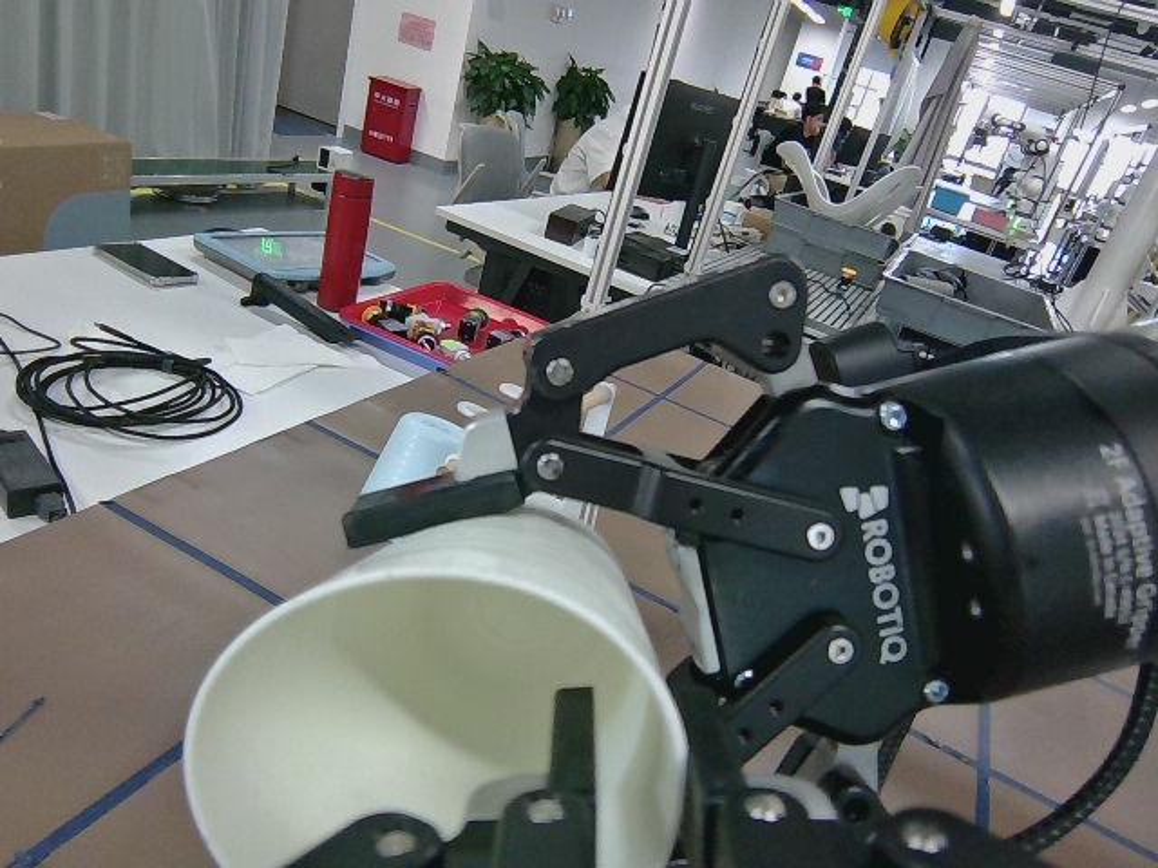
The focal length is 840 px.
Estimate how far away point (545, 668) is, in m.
0.219
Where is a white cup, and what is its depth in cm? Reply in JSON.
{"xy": [395, 688], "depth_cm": 21.0}
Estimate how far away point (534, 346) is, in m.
0.166
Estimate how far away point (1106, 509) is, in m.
0.162
